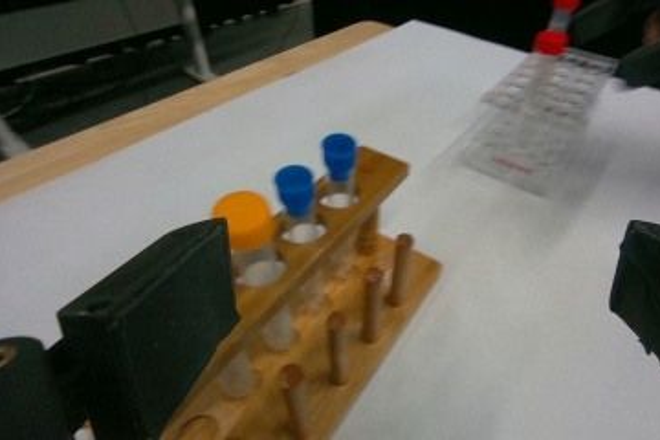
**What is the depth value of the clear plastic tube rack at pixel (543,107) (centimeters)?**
Estimated at 32.3 cm.

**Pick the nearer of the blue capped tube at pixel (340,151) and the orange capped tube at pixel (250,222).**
Pretty sure it's the orange capped tube.

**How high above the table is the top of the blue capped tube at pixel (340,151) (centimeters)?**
It reaches 12.2 cm.

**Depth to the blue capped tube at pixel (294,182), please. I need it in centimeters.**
16.2 cm from the camera.

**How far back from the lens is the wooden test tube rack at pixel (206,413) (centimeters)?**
19.3 cm, roughly.

